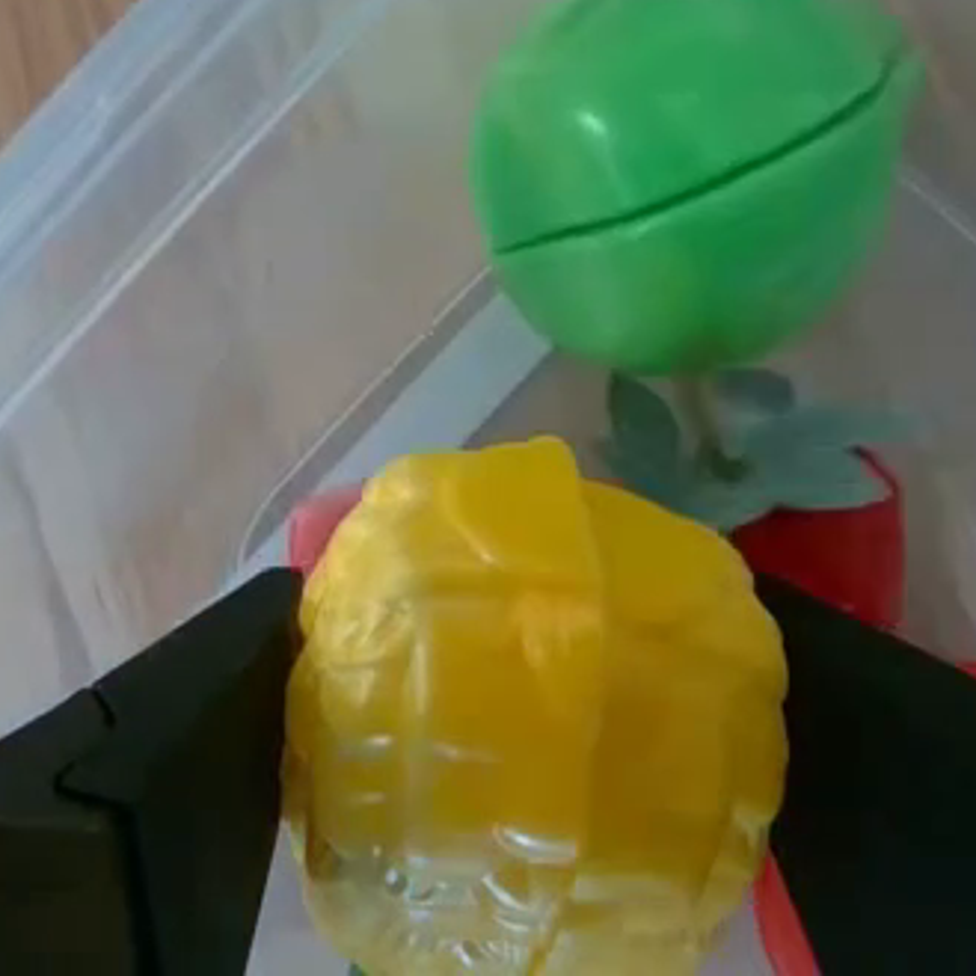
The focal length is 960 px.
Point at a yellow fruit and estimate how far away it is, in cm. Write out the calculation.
Pixel: (541, 707)
Edges: (286, 706), (781, 706)
Apparent size = 781 - 286 = 495 px
Actual size ≈ 4.3 cm
Depth = focal length * actual size / apparent size = 960 * 4.3 / 495 = 8.3 cm
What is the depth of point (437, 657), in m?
0.077
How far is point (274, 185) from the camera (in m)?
0.152
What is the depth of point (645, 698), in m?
0.077
